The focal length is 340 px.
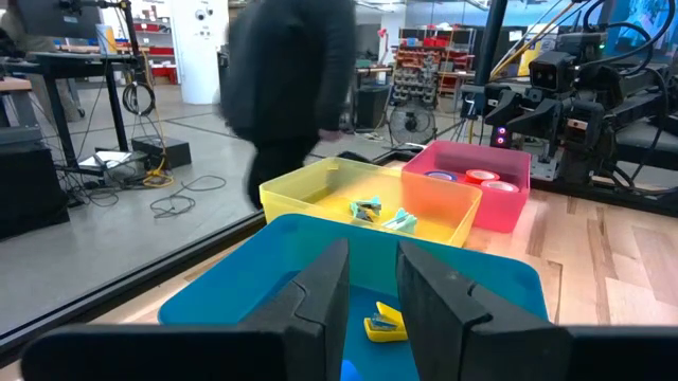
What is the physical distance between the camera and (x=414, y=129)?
4467mm

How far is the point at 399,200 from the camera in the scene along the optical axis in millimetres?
537

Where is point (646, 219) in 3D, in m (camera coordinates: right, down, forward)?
(0.537, 0.044, 0.598)

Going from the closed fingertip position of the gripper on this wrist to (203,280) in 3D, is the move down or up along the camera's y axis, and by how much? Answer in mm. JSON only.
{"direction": "down", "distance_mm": 51}

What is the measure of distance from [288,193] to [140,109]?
137.13 inches

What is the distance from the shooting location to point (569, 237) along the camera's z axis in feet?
1.775

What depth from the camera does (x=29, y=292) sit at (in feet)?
5.728

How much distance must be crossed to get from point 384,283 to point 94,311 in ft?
0.945

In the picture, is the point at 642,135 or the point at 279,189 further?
the point at 642,135

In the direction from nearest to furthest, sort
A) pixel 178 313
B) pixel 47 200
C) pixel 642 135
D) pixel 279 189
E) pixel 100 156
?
1. pixel 178 313
2. pixel 279 189
3. pixel 642 135
4. pixel 47 200
5. pixel 100 156

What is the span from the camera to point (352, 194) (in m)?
0.576

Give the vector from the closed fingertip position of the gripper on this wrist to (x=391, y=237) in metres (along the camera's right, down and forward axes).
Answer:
(0.040, 0.024, 0.236)

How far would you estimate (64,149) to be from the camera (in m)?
3.032

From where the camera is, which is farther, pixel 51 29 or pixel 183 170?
pixel 183 170

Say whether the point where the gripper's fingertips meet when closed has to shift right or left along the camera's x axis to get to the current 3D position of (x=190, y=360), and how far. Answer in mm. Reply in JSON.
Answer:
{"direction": "left", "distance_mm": 26}

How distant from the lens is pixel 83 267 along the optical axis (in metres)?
1.968

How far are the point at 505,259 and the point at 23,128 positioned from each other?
126.84 inches

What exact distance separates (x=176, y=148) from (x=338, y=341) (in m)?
3.969

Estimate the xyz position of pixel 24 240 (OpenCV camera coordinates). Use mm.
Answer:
(-2046, 299, 2195)

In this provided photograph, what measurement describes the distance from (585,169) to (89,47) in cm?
363.6

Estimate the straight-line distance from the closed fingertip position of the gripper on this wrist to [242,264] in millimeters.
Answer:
238

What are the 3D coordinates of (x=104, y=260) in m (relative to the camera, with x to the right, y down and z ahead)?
(-1.417, 0.397, 2.030)

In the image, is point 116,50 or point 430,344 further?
point 116,50

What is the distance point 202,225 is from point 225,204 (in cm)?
34.7

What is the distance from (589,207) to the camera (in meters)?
0.635

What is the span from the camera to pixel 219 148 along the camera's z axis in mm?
4125

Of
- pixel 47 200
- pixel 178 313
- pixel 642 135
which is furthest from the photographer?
pixel 47 200
